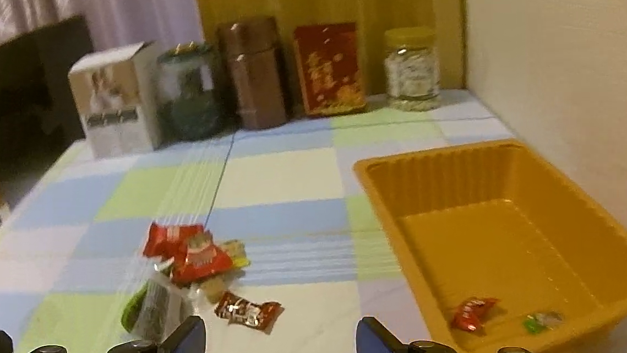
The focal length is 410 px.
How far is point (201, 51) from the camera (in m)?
0.659
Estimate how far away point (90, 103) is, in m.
0.667
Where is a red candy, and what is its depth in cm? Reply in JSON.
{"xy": [469, 316], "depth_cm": 29.8}
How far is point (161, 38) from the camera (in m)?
1.516
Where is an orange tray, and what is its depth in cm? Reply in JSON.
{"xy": [475, 219], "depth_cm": 41.7}
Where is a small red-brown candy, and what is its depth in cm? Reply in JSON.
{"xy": [234, 308], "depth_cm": 35.7}
